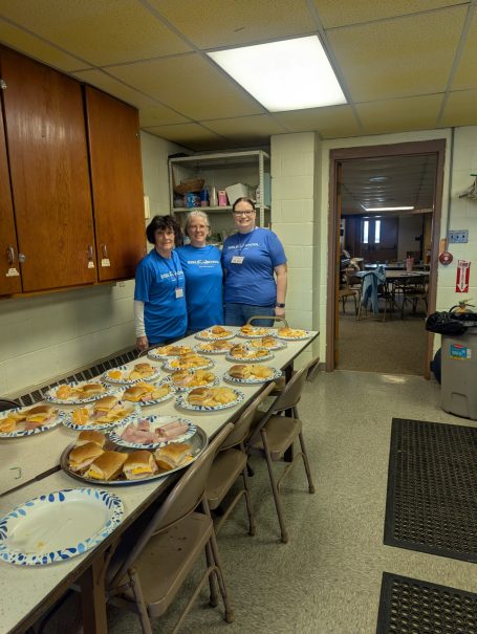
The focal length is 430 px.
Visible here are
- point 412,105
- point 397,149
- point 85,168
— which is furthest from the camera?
point 397,149

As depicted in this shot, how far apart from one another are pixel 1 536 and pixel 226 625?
1.06 m

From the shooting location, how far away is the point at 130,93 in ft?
9.52

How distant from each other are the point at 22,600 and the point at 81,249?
83.9 inches

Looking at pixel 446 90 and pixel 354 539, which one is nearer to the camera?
pixel 354 539

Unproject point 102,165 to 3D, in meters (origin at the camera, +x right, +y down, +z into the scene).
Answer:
(-0.88, -0.98, 2.79)

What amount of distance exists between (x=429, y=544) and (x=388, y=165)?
5315mm

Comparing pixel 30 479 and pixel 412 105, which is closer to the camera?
pixel 30 479

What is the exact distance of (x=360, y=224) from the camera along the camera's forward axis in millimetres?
18266

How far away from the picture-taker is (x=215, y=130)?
3.93 metres

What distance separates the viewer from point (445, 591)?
1.76m

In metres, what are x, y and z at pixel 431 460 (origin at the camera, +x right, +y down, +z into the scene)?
(1.25, 0.93, 2.80)

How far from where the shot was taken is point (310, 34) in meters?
2.14

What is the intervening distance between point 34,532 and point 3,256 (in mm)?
1536

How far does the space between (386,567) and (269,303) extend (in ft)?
6.81

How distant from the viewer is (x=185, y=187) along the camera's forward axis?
4.30 m

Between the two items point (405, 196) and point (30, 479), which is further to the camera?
point (405, 196)

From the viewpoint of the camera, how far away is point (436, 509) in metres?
2.29

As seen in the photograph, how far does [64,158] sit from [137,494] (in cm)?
205

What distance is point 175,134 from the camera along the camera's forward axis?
4043 mm

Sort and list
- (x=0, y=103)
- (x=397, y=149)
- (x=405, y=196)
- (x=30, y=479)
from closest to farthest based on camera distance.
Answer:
(x=30, y=479) < (x=0, y=103) < (x=397, y=149) < (x=405, y=196)

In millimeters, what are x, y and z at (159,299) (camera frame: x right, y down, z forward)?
(-538, -122, 2947)

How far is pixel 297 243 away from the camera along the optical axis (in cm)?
433
